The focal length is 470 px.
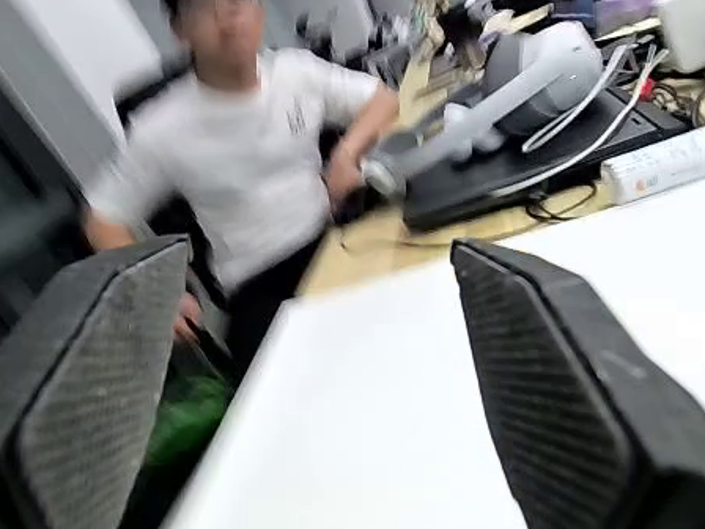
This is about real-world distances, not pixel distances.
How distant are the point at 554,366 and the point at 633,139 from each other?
0.459 metres

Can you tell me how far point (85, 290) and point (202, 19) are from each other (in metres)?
0.932

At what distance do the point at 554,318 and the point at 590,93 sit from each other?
53.1 centimetres

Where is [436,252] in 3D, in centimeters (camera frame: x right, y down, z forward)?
(8.7, -1.3, 50.2)

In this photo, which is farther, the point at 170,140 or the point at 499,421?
the point at 170,140

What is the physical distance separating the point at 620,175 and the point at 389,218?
319mm

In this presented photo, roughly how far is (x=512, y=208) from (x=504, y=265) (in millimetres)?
443

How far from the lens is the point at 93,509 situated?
0.062 metres

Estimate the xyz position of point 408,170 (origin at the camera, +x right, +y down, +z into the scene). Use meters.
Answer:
(0.068, -0.116, 0.586)

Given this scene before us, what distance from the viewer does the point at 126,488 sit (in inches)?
2.81

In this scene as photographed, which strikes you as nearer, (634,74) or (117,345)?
(117,345)

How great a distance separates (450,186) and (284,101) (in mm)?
572

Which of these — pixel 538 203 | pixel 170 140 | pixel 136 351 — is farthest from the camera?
pixel 170 140

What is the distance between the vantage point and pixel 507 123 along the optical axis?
1.770 ft

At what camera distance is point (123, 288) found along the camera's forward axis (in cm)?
6.9

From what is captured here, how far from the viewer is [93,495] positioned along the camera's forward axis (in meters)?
0.062

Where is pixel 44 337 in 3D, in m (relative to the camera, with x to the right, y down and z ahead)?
(-0.038, 0.009, 0.058)

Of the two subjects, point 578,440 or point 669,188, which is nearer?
point 578,440

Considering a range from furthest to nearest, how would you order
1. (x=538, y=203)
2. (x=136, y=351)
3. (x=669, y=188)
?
(x=538, y=203), (x=669, y=188), (x=136, y=351)

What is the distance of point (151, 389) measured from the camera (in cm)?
8.0

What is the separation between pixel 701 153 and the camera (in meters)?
0.367

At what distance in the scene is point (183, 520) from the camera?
321mm

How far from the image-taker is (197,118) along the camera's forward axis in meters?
0.944
